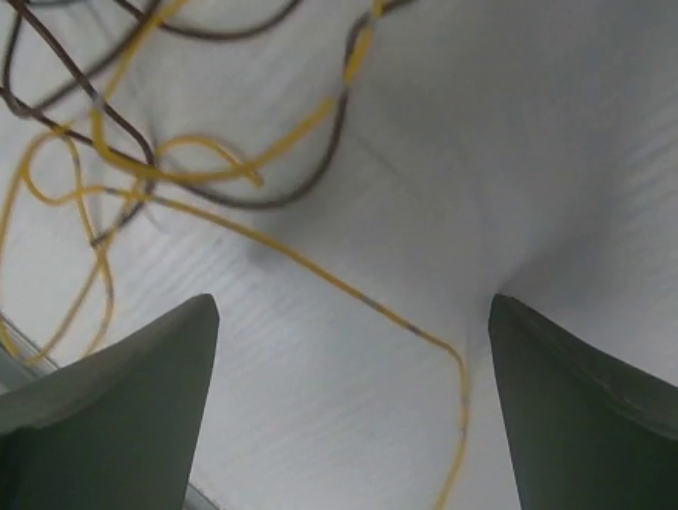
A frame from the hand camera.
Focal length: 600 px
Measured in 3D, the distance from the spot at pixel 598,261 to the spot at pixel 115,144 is 4.8 in.
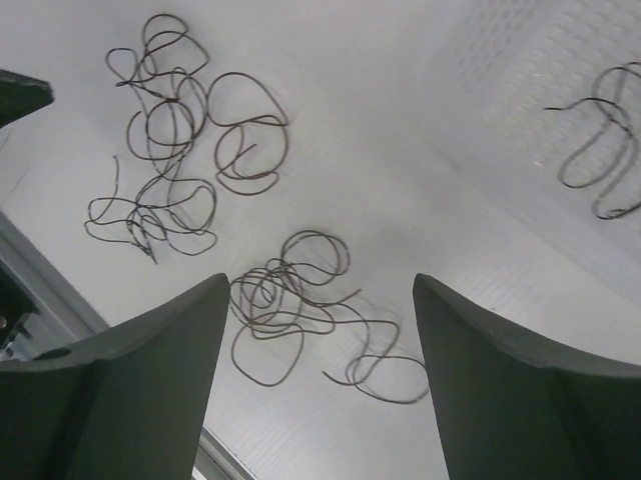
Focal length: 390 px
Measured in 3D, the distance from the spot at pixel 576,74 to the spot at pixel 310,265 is 9.5 in.
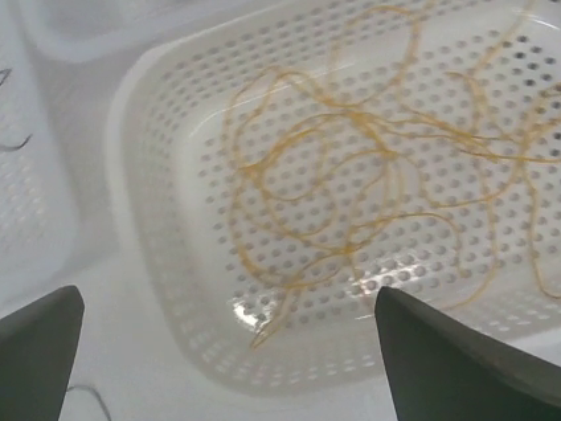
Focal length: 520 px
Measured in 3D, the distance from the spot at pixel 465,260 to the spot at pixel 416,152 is 3.3 in.
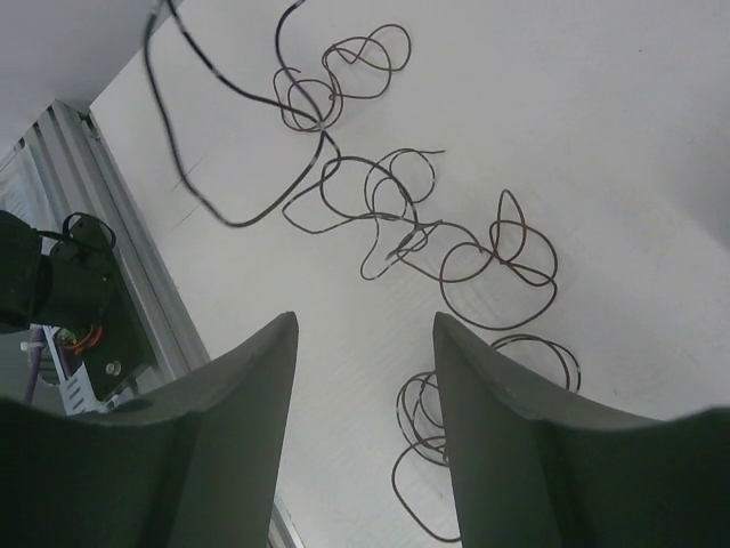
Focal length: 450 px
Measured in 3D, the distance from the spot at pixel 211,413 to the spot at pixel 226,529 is 1.0 in.
